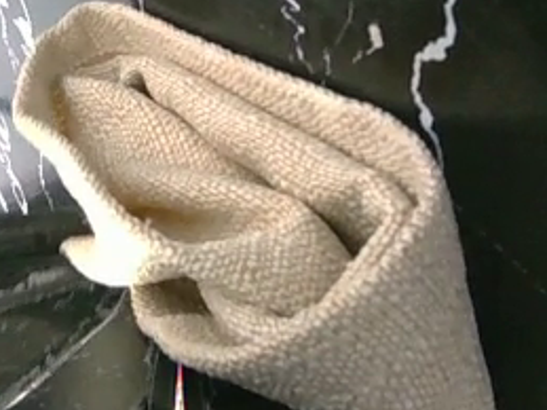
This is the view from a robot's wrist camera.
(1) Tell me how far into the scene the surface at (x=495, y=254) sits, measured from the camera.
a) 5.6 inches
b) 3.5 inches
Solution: b) 3.5 inches
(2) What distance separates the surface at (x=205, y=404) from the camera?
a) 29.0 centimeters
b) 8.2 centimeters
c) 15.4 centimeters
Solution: b) 8.2 centimeters
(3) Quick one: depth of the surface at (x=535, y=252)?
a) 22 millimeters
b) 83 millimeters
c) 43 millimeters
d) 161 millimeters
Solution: b) 83 millimeters
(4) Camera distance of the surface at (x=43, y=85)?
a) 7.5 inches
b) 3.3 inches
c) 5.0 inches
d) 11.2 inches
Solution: c) 5.0 inches
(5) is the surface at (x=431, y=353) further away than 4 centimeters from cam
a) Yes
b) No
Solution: a) Yes
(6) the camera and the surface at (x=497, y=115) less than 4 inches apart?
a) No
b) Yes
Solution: b) Yes
